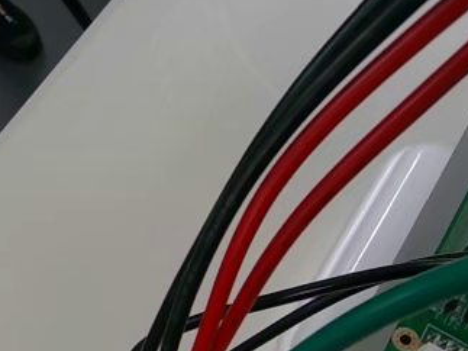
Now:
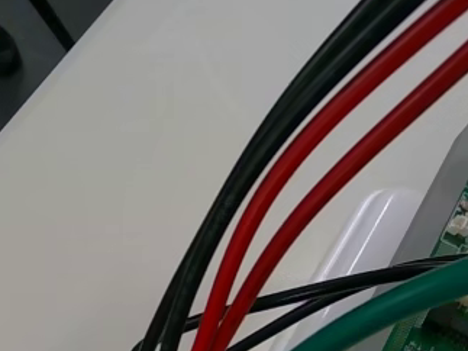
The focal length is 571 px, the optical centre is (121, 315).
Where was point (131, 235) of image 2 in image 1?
[155, 202]
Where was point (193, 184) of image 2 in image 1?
[217, 150]
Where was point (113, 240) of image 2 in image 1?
[137, 206]
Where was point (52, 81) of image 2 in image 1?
[75, 51]
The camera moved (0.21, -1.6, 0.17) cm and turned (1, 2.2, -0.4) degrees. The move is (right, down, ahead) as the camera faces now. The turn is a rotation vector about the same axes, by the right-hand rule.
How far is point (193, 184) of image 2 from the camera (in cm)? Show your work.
Match in image 1: (217, 150)
Lens distortion: small
Corrected for the turn = (217, 150) rotated by (-1, -2.2, 0.4) degrees = (195, 162)
Disparity in y = 162 − 184 = -22 px
Pixels from centre = 162 − 315 = -153 px
Depth = (focal length × move down − pixels from centre × move ahead) ÷ disparity = (571 × (-1.6) − (-153) × 0.17) ÷ (-22) = (-913.6 − (-26.01)) ÷ (-22) = -887.59 ÷ (-22) = 40.3 cm
